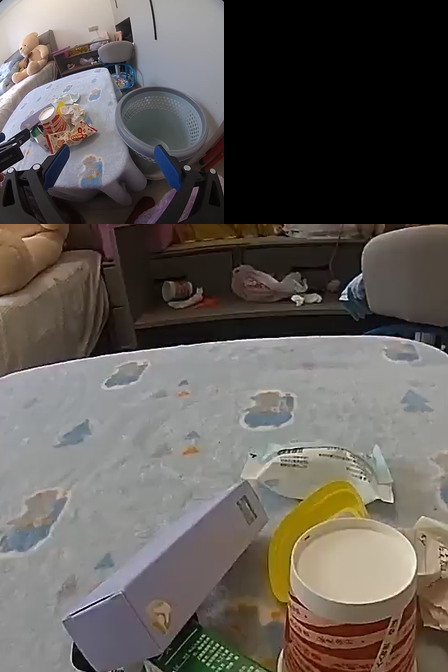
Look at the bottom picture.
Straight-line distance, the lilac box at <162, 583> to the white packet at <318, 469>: 0.174 m.
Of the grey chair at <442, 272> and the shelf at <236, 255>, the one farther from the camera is the shelf.
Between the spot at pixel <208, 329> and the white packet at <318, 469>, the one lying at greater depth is the spot at pixel <208, 329>.
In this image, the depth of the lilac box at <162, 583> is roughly 0.212 m.
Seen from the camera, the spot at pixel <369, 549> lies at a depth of 0.204 m.
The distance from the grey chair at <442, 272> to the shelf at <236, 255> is 0.839 m.
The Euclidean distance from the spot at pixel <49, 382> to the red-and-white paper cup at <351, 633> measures 0.596 m.
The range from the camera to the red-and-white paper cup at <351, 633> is 0.182 m.
